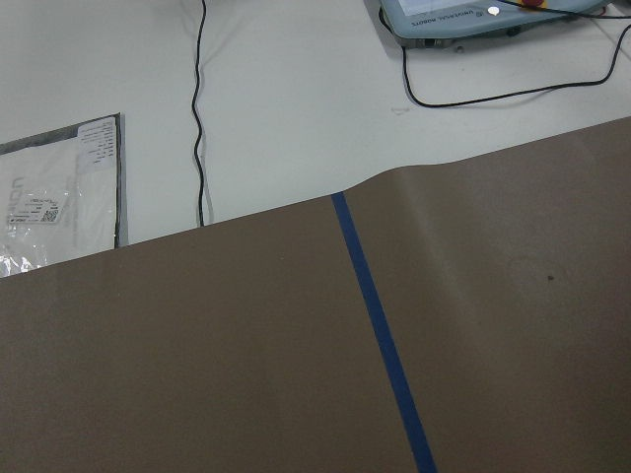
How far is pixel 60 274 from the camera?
36.3 cm

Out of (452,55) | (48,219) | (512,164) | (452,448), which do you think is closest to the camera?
(452,448)

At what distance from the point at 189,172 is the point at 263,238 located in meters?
0.23

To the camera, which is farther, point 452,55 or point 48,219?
point 452,55

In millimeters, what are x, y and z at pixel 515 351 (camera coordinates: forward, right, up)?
(290, 126, -71)

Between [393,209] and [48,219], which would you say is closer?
[393,209]

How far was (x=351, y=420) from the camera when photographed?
0.920ft

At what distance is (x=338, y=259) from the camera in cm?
34.0

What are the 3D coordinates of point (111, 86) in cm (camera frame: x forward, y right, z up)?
(63.9, -28.5, 21.4)

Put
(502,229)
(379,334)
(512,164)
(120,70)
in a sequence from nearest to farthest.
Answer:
(379,334) < (502,229) < (512,164) < (120,70)

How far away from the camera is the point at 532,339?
0.29m

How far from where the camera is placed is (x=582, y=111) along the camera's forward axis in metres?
0.53

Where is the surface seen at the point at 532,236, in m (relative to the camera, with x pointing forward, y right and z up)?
(0.331, 0.156, 0.002)

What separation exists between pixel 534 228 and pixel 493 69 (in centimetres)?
32.3

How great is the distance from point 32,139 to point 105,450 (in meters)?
0.47

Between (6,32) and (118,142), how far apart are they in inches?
14.47

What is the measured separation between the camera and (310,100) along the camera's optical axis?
585 mm

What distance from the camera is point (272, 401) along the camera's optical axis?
0.961 ft

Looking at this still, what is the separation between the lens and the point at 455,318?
305 mm

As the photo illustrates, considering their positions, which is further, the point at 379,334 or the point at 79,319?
the point at 79,319

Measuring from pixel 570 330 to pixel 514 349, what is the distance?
3.9cm

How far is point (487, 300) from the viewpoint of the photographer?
0.31 meters

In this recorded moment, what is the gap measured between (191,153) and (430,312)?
373 mm
